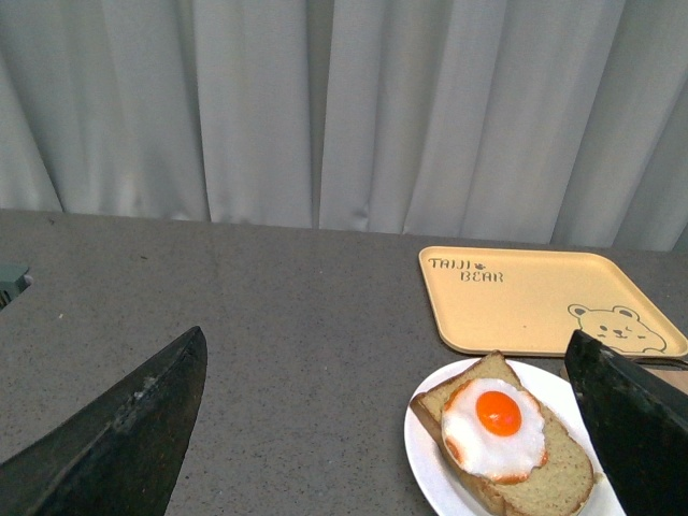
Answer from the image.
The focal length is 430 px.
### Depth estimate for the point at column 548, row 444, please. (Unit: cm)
34.9 cm

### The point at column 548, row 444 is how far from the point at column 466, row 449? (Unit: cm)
7.0 cm

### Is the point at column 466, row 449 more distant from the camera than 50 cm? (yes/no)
no

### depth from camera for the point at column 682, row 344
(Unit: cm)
53.1 cm

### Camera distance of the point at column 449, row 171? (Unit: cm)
66.1 cm

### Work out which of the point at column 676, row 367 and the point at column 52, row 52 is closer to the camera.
the point at column 676, row 367

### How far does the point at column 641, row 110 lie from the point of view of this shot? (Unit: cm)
61.3 cm

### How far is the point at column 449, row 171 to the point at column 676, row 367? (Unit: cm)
38.5 cm

